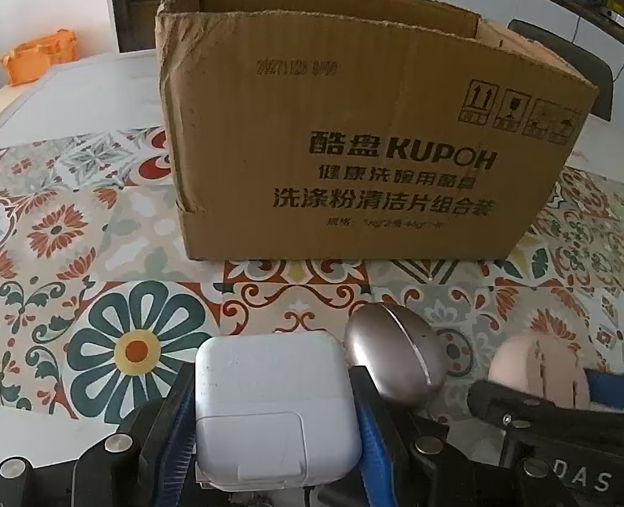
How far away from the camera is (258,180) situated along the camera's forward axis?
0.179m

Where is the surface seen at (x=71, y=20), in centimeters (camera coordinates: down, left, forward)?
(-100.1, 95.2, 108.7)

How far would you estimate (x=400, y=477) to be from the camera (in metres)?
0.064

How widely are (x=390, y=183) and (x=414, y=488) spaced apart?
0.156 m

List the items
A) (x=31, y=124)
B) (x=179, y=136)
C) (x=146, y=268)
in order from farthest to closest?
(x=31, y=124) > (x=146, y=268) > (x=179, y=136)

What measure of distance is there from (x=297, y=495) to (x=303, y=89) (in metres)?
0.179

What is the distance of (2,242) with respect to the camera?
22.4 cm

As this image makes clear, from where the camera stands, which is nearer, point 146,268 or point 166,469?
point 166,469

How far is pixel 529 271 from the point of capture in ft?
0.867

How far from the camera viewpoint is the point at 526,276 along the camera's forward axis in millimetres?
260

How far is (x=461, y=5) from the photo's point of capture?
2.812ft

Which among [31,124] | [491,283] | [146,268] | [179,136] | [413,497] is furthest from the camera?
[31,124]

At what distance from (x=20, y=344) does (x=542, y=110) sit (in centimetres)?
33.2

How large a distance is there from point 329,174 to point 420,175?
0.162 ft

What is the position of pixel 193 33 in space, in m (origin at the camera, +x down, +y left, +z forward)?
(-0.085, 0.042, 0.119)

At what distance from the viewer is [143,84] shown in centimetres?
42.1

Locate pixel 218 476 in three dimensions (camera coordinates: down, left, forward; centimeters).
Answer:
(5.3, 2.1, 7.6)

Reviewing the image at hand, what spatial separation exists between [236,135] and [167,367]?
12.4cm

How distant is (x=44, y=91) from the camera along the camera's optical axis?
418 millimetres

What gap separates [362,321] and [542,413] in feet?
0.330

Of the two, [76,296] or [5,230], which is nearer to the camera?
[76,296]

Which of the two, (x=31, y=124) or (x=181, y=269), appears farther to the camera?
(x=31, y=124)

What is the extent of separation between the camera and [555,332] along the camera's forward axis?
0.227 m
